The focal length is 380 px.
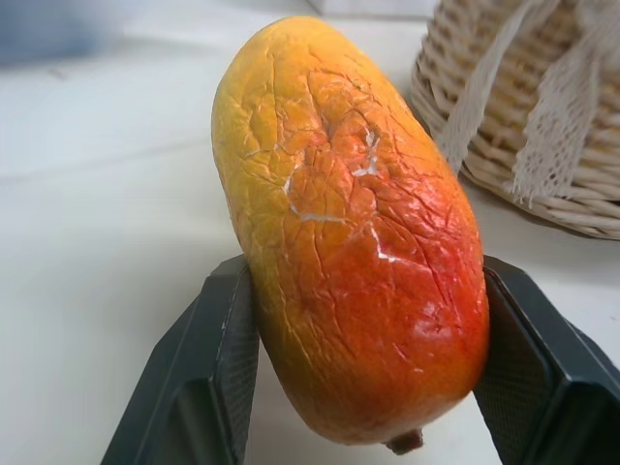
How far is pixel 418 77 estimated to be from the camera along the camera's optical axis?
246 mm

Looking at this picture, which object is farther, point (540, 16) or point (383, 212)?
point (540, 16)

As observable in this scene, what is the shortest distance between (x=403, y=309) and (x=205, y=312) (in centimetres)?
3.4

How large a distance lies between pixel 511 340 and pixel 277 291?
42mm

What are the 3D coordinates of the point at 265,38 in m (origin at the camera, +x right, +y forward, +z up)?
(-0.010, 0.088, 0.046)

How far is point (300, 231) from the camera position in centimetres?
6.9

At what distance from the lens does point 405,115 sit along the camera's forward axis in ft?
0.265

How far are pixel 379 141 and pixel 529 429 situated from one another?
0.057 meters

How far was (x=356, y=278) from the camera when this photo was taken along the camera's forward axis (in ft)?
0.213

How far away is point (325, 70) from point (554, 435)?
8.0 cm

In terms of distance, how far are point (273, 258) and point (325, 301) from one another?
1.3 cm

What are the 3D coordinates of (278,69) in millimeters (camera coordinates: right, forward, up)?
(-7, 83, 36)

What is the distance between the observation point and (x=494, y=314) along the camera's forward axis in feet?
0.235

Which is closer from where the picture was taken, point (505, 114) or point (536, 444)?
point (536, 444)

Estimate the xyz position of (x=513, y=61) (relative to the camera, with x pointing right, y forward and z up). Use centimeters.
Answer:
(9.0, 16.7, 7.6)

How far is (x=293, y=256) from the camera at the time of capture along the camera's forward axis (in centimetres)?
6.9

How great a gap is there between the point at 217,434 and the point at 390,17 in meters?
0.436

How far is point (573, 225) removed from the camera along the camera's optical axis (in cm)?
19.0

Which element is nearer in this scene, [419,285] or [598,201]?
[419,285]

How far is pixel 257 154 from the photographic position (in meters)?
0.079

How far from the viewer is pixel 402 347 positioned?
6.3cm
